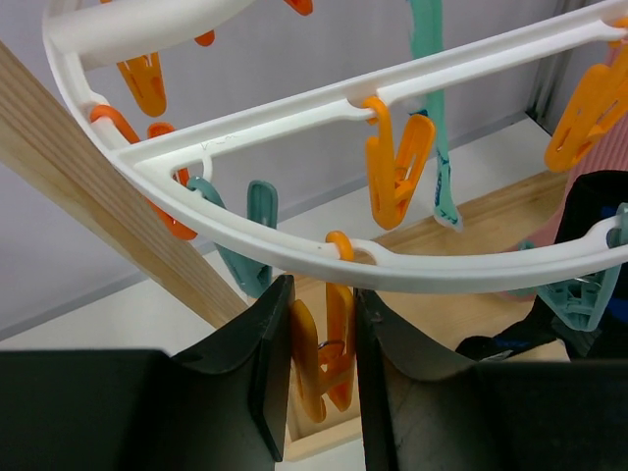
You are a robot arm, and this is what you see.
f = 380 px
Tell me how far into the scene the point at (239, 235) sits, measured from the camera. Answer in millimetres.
approximately 104 millimeters
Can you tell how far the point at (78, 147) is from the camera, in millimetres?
approximately 193 millimeters
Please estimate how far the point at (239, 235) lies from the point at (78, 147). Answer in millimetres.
approximately 142 millimeters
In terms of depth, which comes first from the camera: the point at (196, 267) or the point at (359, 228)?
the point at (196, 267)
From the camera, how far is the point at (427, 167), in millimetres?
approximately 682 millimeters
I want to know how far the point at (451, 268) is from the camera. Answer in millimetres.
approximately 99 millimeters
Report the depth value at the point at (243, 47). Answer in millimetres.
approximately 464 millimeters
